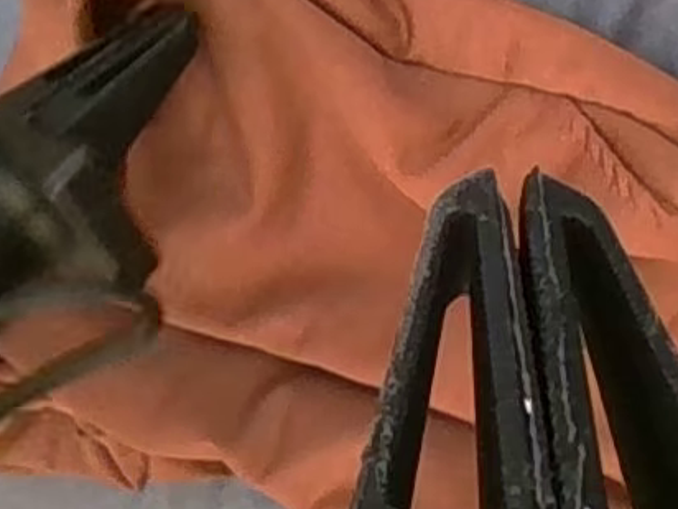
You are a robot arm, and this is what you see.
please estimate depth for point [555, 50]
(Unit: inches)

about 13.0 inches

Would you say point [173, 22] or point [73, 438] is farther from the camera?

point [73, 438]

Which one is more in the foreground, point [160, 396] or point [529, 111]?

point [529, 111]

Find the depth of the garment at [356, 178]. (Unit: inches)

about 14.7 inches

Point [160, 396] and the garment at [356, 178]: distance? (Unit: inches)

about 4.5 inches

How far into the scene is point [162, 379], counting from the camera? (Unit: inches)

about 16.2 inches

